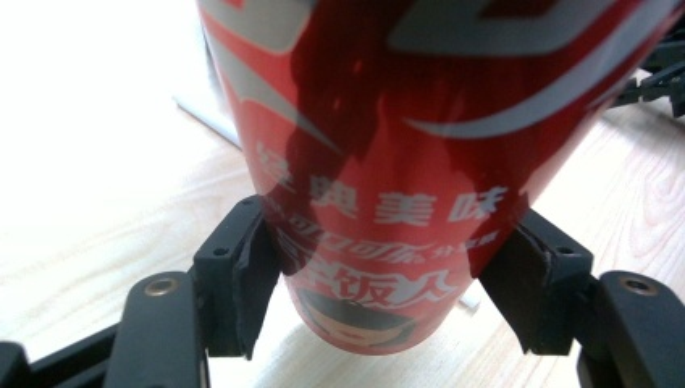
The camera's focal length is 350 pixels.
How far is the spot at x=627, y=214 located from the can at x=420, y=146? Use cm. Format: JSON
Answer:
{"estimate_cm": 28.9}
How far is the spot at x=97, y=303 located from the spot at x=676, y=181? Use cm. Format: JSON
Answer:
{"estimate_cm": 41.9}
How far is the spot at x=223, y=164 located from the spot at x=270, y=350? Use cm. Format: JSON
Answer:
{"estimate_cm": 11.6}
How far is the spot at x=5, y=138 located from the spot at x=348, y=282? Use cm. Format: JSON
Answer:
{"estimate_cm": 23.4}
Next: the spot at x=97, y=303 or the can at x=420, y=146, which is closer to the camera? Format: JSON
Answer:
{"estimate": "can at x=420, y=146"}
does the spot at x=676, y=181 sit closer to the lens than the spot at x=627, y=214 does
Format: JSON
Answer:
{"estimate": false}
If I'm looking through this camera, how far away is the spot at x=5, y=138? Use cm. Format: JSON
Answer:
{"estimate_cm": 19.7}
